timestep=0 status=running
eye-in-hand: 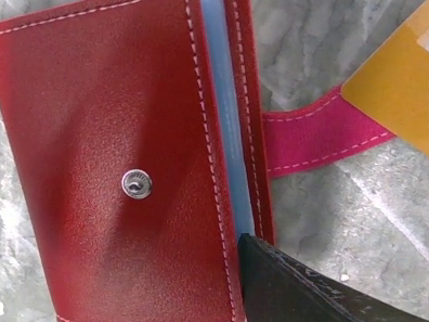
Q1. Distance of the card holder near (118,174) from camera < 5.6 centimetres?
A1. no

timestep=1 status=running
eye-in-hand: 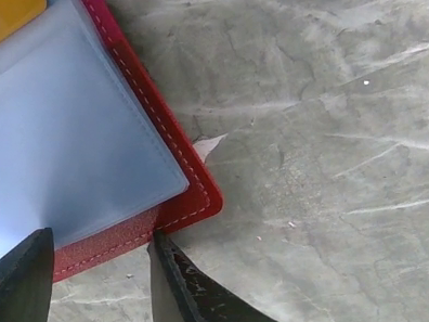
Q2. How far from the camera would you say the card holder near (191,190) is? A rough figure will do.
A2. ~14 centimetres

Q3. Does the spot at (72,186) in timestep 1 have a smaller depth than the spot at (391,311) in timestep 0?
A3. no

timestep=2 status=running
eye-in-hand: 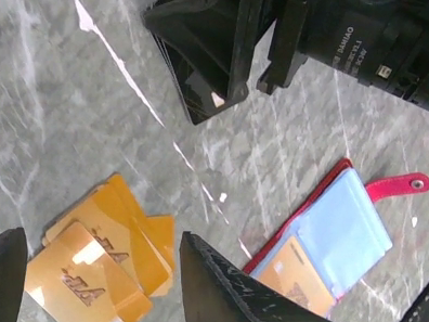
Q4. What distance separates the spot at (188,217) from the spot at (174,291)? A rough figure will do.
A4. ~6 centimetres

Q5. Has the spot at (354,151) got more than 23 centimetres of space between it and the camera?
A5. yes

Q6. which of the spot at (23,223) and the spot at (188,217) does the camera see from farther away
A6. the spot at (188,217)

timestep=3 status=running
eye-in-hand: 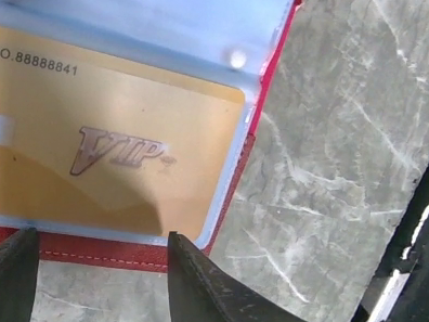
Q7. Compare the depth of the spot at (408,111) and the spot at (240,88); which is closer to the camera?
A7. the spot at (240,88)

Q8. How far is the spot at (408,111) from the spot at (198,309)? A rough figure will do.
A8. ~15 centimetres

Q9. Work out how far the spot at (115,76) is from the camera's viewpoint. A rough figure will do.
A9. ~14 centimetres

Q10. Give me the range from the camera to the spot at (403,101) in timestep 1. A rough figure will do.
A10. ~13 centimetres

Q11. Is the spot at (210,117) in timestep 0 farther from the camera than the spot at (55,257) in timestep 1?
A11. no

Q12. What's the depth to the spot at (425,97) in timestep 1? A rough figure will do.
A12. ~13 centimetres

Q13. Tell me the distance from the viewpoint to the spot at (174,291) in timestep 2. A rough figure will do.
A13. ~34 centimetres

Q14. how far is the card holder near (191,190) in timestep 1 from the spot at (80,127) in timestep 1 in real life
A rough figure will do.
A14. ~4 centimetres

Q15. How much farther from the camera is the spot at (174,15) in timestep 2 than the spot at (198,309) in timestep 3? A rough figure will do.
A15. 19 centimetres

